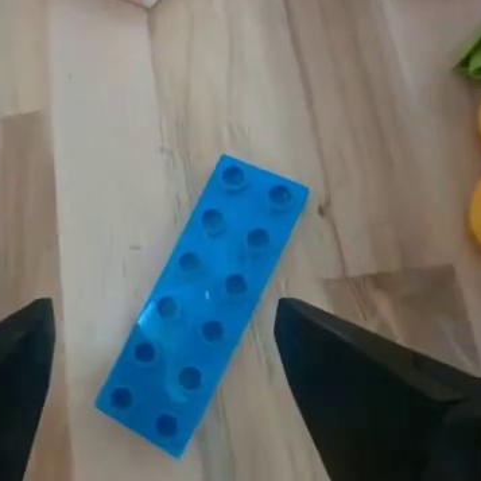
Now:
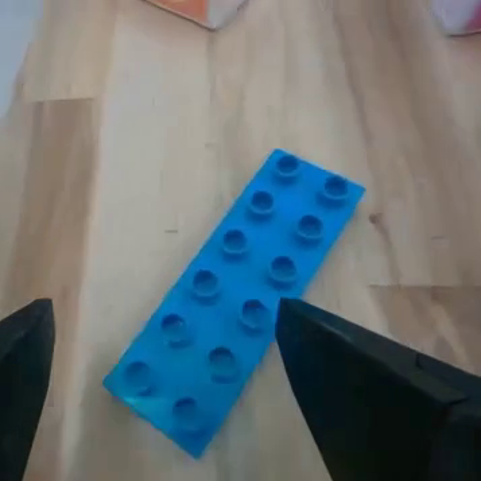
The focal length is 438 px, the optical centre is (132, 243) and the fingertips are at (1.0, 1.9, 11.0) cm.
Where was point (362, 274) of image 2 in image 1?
[312, 268]
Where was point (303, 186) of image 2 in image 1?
[252, 194]
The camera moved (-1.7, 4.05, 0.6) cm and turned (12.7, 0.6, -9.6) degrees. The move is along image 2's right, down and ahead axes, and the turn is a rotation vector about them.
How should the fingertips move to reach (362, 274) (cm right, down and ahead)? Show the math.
Same point in image 1: (312, 268)
Lens distortion: small
Corrected for the turn = (312, 268) rotated by (-12.7, -0.6, 9.6) degrees = (300, 399)
Disparity in y = 399 - 274 = 125 px
Pixels from centre = 399 - 243 = 156 px
Depth = (focal length * move down - pixels from centre * move ahead) / disparity = (438 * 4.05 - 156 * 0.6) / 125 = (1773.9 - 93.6) / 125 = 1680.3 / 125 = 13.4 cm
Right of the camera = (x - centre x) * depth / focal length = (362 - 132) * 13.4 / 438 = 7.0 cm
Down from the camera = (y - centre y) * depth / focal length = (274 - 243) * 13.4 / 438 = 0.9 cm
From the fingertips = (right, down, depth) - fingertips = (7.0, 0.9, 13.4) - (1.0, 1.9, 11.0) = (6.0, -1.0, 2.4) cm
Would the fingertips close on that exact spot? no
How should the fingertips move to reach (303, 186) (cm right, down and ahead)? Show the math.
Same point in image 1: (252, 194)
Lens distortion: small
Corrected for the turn = (252, 194) rotated by (-12.7, -0.6, 9.6) degrees = (246, 311)
Disparity in y = 311 - 186 = 125 px
Pixels from centre = 311 - 243 = 68 px
Depth = (focal length * move down - pixels from centre * move ahead) / disparity = (438 * 4.05 - 68 * 0.6) / 125 = (1773.9 - 40.8) / 125 = 1733.1 / 125 = 13.9 cm
Right of the camera = (x - centre x) * depth / focal length = (303 - 132) * 13.9 / 438 = 5.4 cm
Down from the camera = (y - centre y) * depth / focal length = (186 - 243) * 13.9 / 438 = -1.8 cm
From the fingertips = (right, down, depth) - fingertips = (5.4, -1.8, 13.9) - (1.0, 1.9, 11.0) = (4.4, -3.7, 2.9) cm
Would the fingertips close on that exact spot? no
